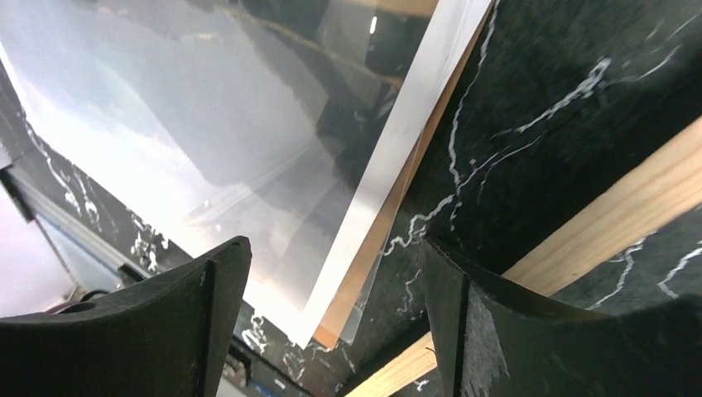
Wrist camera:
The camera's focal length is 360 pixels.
Looking through the camera, the surface at <411, 319> is about 19 cm away.
The estimated depth of the surface at <459, 277> from the camera is 10 cm.
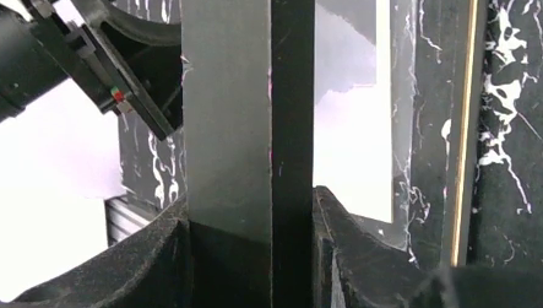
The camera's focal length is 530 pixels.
Looking through the camera, the surface at <542, 193> is about 37 cm away.
The estimated depth of the surface at <337, 128> from the camera is 50 cm.
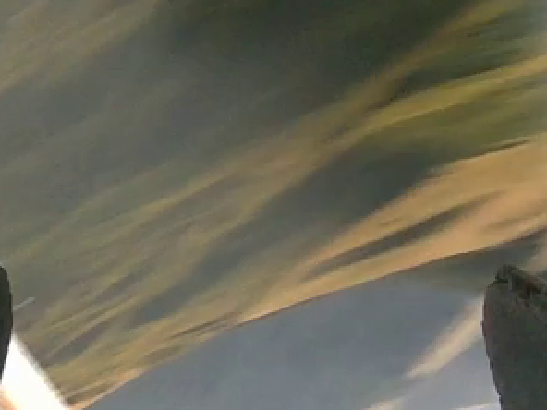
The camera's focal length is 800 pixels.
Looking through the camera, the surface at <194, 314> is about 23 cm away.
The estimated depth of the surface at <226, 270> from the camera is 21 cm.
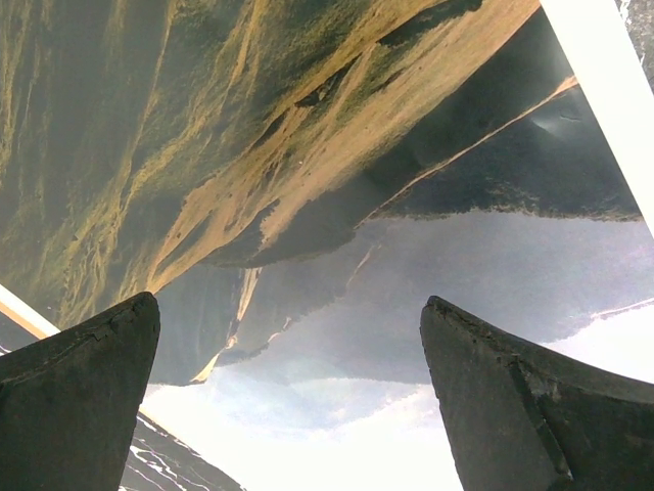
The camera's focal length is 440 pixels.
Looking through the camera, the surface at <178, 385> is about 26 cm away.
The estimated depth of the surface at <112, 27> from the camera is 13 cm.
